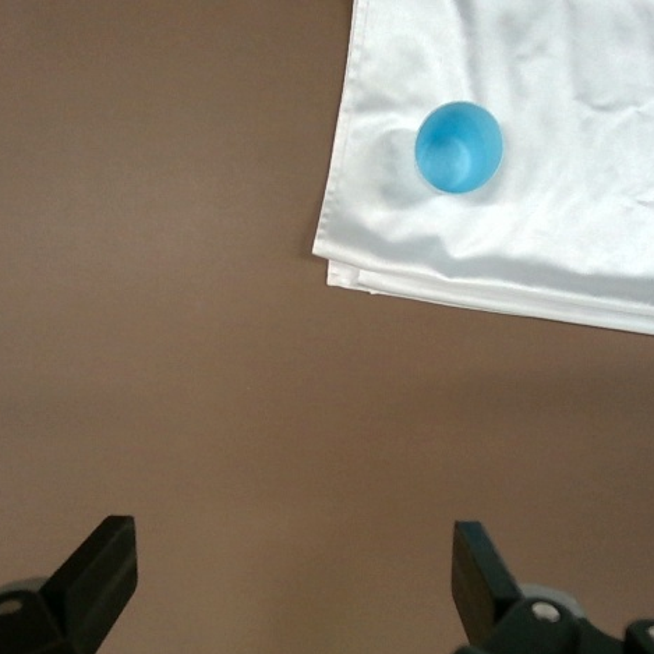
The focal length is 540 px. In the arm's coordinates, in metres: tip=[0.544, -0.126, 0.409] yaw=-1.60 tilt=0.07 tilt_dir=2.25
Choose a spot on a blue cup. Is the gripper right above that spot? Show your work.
Blue cup: at (459, 147)
Going straight down, the gripper lands at: (341, 347)
Offset right in the picture ≈ 0.113 m
Offset up in the picture ≈ 0.192 m
Picture right, in the arm's axes = (cos(yaw), sin(yaw)) = (cos(-1.60), sin(-1.60)) = (-0.029, -1.000)
Picture up, in the arm's axes = (-sin(yaw), cos(yaw)) = (1.000, -0.029)
Move = offset right × picture right + offset up × picture up = 0.113 × (-0.029, -1.000) + 0.192 × (1.000, -0.029) = (0.189, -0.119) m
New position = tip + move = (0.544, -0.126) + (0.189, -0.119) = (0.733, -0.245) m
Length of the move = √(0.189² + (-0.119)²) = 0.223 m
Lined up (within 0.02 m)? 0.223 ≥ 0.02, so no
